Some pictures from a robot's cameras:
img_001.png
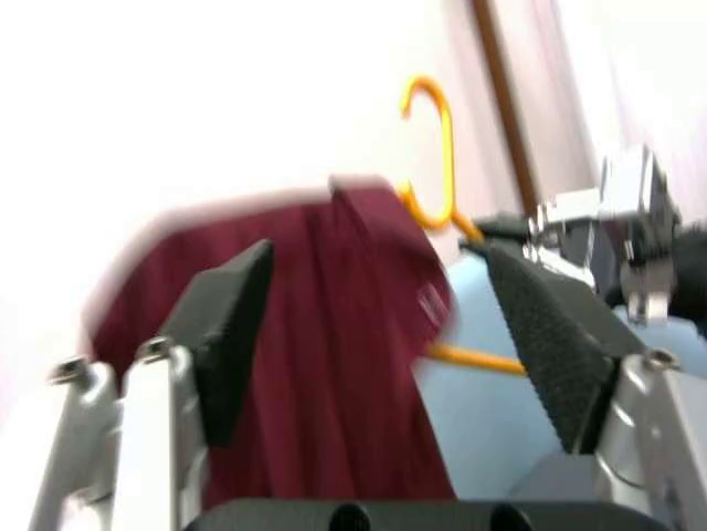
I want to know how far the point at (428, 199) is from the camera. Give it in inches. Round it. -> about 33 inches
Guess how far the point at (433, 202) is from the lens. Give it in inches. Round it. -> about 34 inches
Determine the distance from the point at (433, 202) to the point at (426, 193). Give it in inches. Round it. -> about 1 inch
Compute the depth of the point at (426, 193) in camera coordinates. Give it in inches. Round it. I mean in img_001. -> about 33 inches
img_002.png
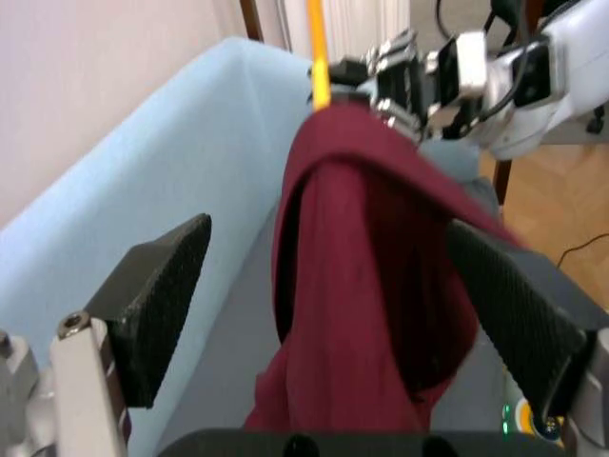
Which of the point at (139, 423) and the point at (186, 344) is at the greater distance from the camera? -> the point at (186, 344)
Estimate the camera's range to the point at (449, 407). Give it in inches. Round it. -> about 20 inches
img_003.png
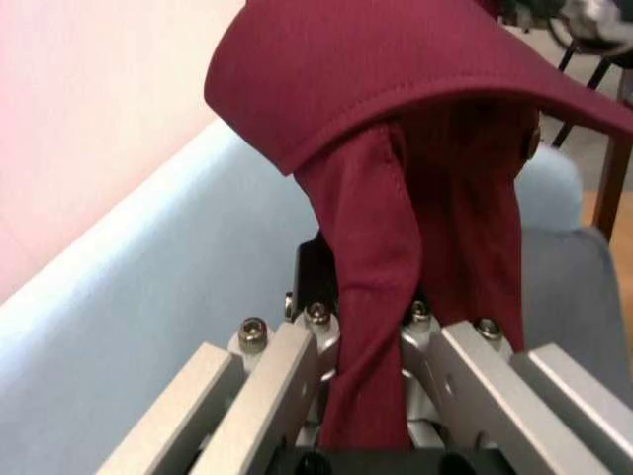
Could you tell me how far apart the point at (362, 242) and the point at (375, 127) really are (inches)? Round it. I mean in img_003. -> about 1 inch
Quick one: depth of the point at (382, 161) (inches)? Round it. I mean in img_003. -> about 4 inches
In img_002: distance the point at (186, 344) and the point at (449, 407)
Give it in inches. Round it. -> about 21 inches
